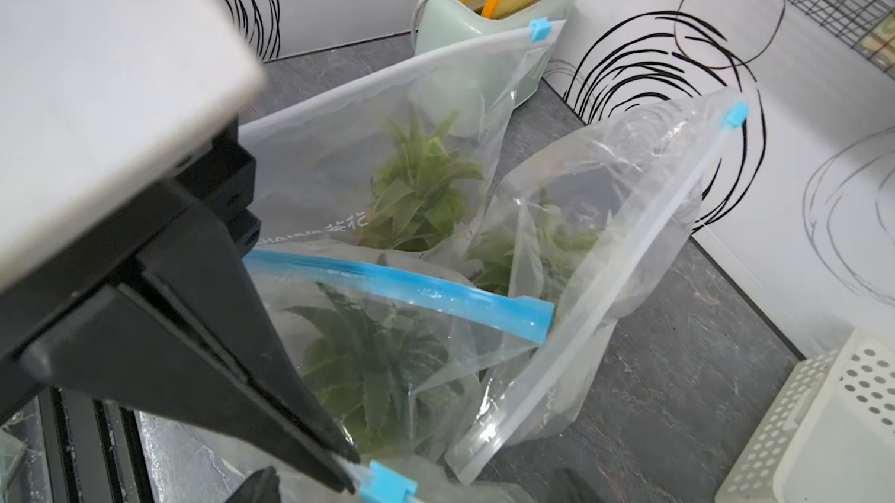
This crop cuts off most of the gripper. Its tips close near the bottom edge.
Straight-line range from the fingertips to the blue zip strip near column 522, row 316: 7.5 cm.
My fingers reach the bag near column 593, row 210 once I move 9.8 cm right, 1.3 cm up and 14.7 cm forward.
